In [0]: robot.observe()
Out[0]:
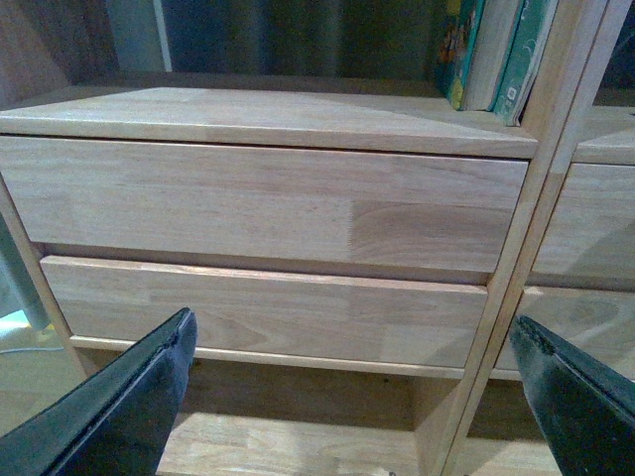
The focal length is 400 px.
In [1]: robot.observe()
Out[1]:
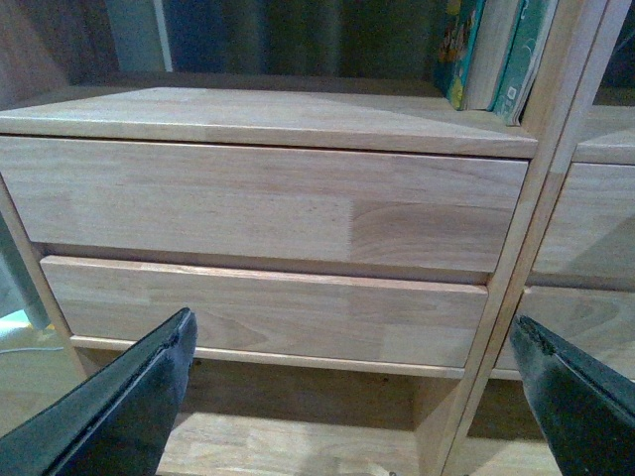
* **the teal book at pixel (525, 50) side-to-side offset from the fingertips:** Right 0.20 m
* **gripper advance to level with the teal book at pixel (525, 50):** 0.35 m
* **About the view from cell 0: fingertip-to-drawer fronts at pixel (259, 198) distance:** 0.34 m
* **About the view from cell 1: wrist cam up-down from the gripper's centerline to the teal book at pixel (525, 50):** Up 0.04 m
